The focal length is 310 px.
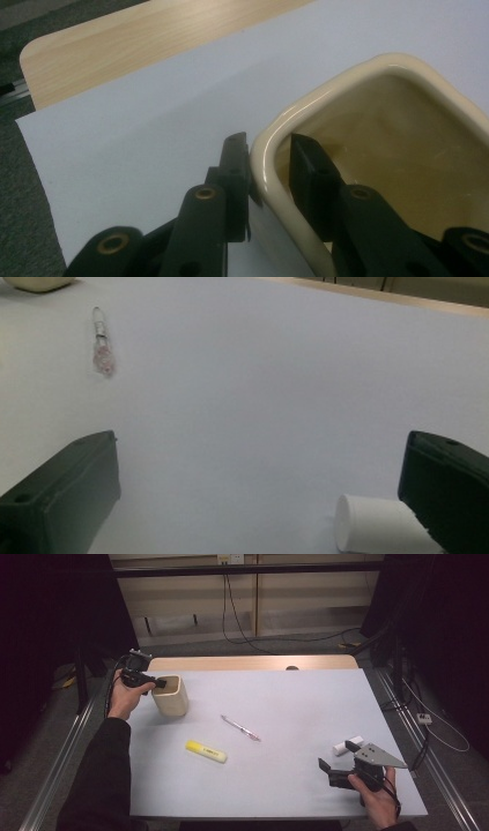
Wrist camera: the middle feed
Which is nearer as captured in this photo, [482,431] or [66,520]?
[66,520]

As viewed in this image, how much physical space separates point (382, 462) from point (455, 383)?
118mm

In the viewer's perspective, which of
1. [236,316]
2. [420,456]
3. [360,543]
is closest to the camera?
[420,456]

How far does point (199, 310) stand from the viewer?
1.170 feet

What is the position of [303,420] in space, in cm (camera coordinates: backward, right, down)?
(-21.3, 4.0, 0.3)

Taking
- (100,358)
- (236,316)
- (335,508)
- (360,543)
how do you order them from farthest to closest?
(236,316) > (100,358) > (335,508) > (360,543)

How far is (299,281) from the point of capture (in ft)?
1.669

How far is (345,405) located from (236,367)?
0.307ft

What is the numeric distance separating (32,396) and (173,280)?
281 mm

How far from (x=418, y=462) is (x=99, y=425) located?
0.189 m

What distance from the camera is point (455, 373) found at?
0.262 meters

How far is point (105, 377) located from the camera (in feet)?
0.824

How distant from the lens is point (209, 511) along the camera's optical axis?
15.7cm

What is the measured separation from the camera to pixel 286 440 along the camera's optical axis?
0.198 m

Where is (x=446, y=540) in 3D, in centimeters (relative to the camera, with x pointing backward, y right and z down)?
(-7.8, 5.0, 3.1)

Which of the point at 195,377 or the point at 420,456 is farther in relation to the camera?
the point at 195,377

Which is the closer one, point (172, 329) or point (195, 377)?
point (195, 377)

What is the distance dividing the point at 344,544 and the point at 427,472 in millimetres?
68

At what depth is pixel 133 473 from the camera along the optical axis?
17.5 cm

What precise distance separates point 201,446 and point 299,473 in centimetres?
6.2

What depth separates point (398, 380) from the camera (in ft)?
0.827

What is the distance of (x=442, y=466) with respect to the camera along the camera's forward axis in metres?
0.078

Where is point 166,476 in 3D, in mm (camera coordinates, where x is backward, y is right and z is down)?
(-175, -44, 35)
